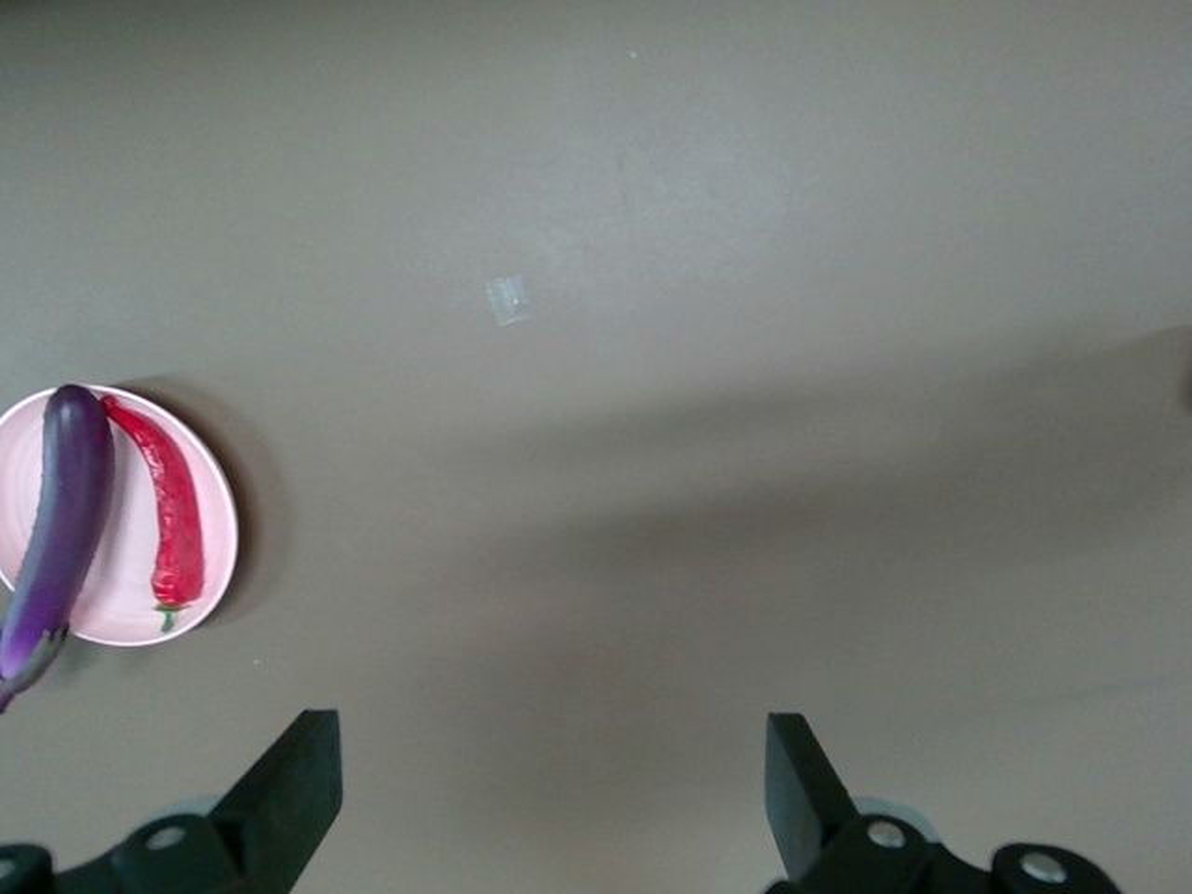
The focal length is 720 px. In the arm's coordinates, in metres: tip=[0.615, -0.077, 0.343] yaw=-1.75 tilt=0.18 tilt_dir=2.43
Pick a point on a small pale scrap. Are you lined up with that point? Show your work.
Small pale scrap: at (507, 293)
Spot straight below the gripper: (631, 424)
Gap right in the picture: about -0.083 m
Gap up in the picture: about 0.091 m
Picture right, in the arm's axes = (cos(yaw), sin(yaw)) = (cos(-1.75), sin(-1.75)) = (-0.178, -0.984)
Picture up, in the arm's axes = (-sin(yaw), cos(yaw)) = (0.984, -0.178)
Move = gap right * picture right + gap up * picture up = -0.083 * (-0.178, -0.984) + 0.091 * (0.984, -0.178) = (0.104, 0.065) m
Target = tip + move = (0.615, -0.077) + (0.104, 0.065) = (0.719, -0.012) m
Length of the move = sqrt(0.104^2 + 0.065^2) = 0.123 m
Lined up (within 0.02 m)? 0.123 >= 0.02, so no
